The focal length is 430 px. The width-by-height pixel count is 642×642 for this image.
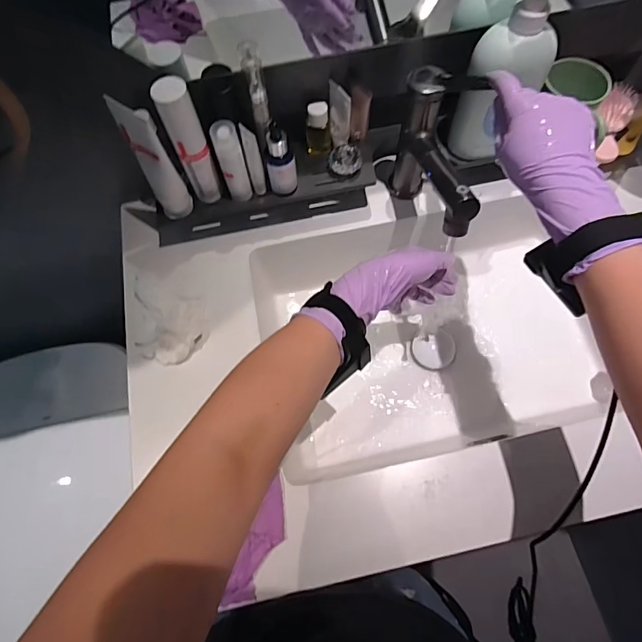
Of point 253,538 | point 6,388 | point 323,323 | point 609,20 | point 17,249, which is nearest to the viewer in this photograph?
point 323,323

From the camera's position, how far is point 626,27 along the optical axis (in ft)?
1.935

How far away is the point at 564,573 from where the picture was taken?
1.206 metres

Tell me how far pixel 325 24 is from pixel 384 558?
2.448ft

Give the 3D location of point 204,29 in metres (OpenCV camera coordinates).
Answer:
(-0.221, -0.551, 0.806)

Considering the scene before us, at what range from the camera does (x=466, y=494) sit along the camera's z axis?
0.481 meters

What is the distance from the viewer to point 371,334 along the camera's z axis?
2.262 ft

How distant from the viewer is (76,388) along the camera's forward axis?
91.0cm

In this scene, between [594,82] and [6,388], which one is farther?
[6,388]

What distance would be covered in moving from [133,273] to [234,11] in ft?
1.892

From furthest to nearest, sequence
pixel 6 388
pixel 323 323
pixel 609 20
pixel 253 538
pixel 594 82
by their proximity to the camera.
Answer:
pixel 6 388, pixel 609 20, pixel 594 82, pixel 253 538, pixel 323 323

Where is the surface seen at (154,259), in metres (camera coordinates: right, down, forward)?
(-0.235, -0.086, 0.601)

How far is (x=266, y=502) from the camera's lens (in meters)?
0.470

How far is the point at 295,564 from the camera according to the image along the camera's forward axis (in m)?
0.456

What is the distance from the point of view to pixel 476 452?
500 mm

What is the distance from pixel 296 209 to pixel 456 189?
261mm

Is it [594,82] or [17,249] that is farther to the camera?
[17,249]

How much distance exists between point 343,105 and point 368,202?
145 mm

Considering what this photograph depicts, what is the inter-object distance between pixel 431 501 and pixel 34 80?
1.362 metres

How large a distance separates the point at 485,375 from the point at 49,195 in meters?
1.303

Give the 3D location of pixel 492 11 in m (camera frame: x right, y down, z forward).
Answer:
(0.193, -0.349, 0.480)

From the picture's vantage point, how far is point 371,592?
0.443 metres

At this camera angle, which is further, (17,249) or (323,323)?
(17,249)
